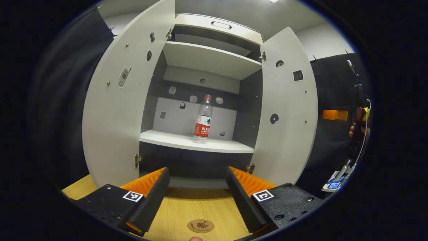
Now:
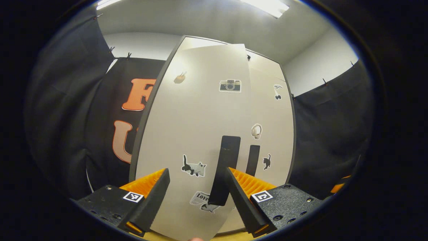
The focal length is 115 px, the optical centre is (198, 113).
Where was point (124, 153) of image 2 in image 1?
hidden
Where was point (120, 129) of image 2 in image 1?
hidden
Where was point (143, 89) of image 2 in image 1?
hidden
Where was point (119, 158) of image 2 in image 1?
hidden
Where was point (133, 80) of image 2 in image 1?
hidden
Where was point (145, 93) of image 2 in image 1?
hidden
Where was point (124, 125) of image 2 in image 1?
hidden
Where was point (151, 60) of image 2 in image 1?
hidden
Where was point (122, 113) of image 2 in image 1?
hidden
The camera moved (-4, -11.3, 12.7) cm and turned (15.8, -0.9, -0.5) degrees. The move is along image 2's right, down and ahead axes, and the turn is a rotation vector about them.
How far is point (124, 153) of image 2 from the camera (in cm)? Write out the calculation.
In image 1: hidden, so can't triangulate
Depth ≈ 64.4 cm
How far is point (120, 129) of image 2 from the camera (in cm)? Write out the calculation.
In image 1: hidden, so can't triangulate
Depth ≈ 67.3 cm
